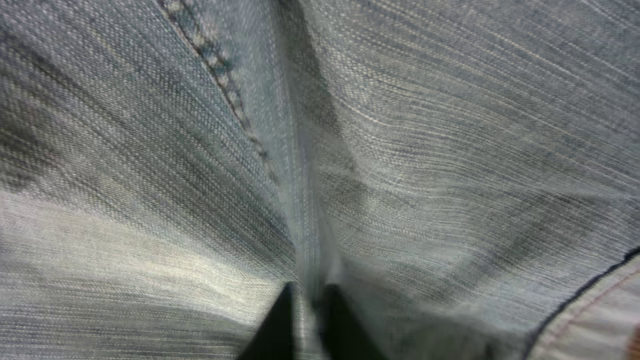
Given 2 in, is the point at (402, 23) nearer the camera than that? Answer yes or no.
no

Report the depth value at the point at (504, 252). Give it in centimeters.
12.0 cm

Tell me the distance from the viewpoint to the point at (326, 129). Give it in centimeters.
9.1 cm

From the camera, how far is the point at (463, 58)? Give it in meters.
0.083 m

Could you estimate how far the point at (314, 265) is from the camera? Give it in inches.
4.4 in

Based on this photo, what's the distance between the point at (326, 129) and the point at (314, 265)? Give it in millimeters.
48 mm

